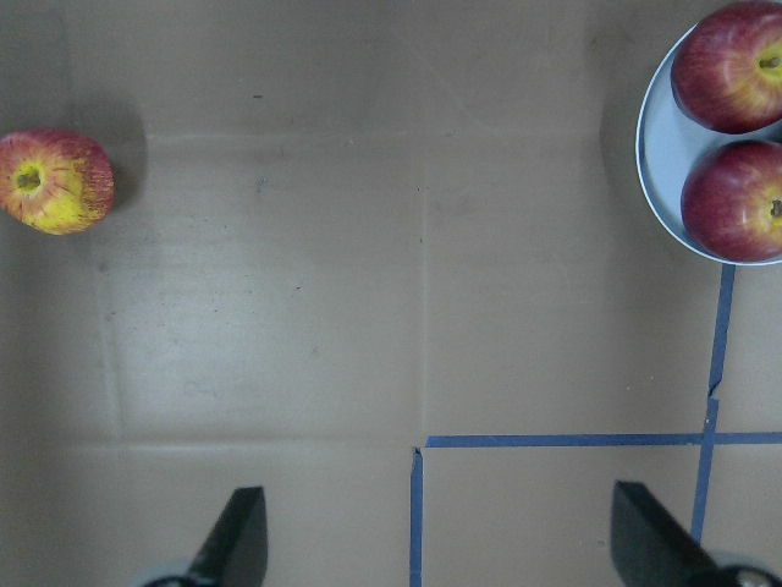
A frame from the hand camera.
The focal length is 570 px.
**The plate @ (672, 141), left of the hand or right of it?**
right

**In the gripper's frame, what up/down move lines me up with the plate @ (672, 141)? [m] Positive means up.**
0.138

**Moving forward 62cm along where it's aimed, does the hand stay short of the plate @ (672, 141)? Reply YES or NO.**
NO

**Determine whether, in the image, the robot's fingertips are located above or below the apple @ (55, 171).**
below

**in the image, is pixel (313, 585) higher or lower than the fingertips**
lower

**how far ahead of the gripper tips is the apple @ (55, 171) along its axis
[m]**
0.208

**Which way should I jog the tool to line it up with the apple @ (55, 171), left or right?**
left

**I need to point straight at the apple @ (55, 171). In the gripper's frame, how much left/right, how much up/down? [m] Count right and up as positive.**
-0.224, 0.112

